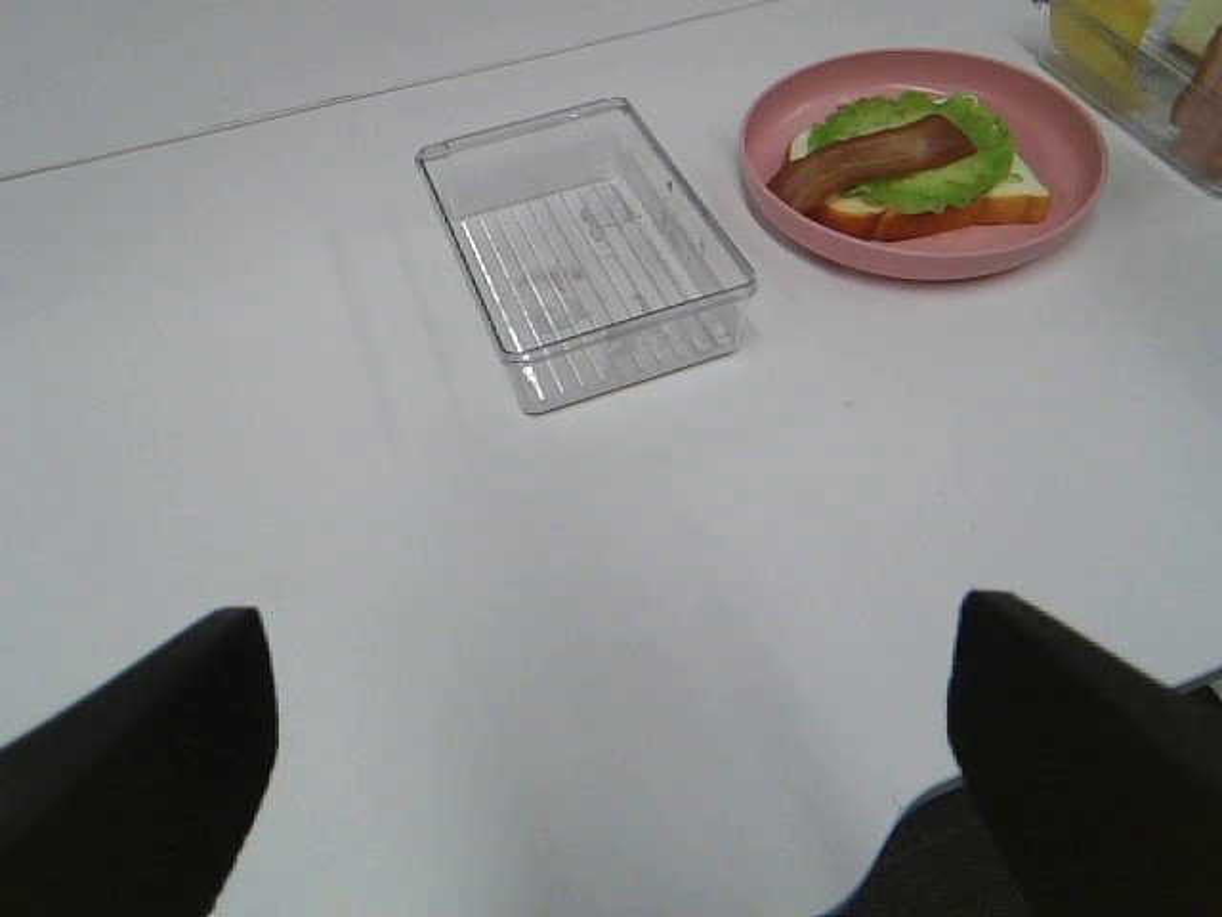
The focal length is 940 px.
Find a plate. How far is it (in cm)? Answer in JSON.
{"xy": [1058, 134], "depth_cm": 57.4}
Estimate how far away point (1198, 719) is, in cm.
8.7
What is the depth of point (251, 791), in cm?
11.3
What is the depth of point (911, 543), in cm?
41.5
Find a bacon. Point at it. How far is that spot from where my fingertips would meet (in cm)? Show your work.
Where the fingertips would meet: at (606, 664), depth ≈ 12.1 cm
Bacon: at (930, 142), depth ≈ 55.0 cm
Forward = object depth - fingertip depth = 55.0 - 12.1 = 42.9 cm
Right of the fingertips ≈ 18.8 cm
Down from the fingertips ≈ -19.1 cm
Straight-line distance = √(forward² + right² + down²) = √(42.9² + 18.8² + (-19.1)²) = 50.6 cm
